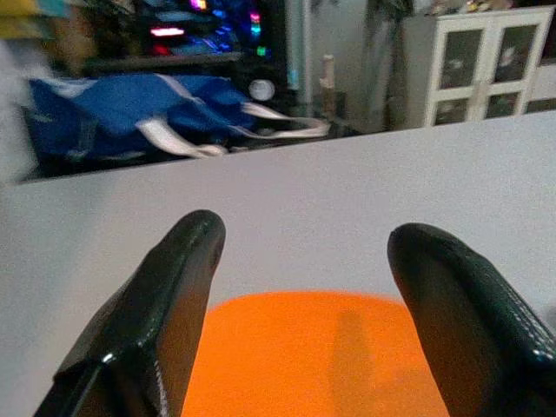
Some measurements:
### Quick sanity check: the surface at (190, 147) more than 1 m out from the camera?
no

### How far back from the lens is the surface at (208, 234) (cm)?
9.1 cm

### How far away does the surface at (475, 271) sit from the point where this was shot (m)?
0.070 m

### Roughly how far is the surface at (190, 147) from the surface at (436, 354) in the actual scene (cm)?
59.6 cm

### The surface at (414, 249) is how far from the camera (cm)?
8.8 cm

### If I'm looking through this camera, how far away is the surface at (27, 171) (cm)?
60.5 cm

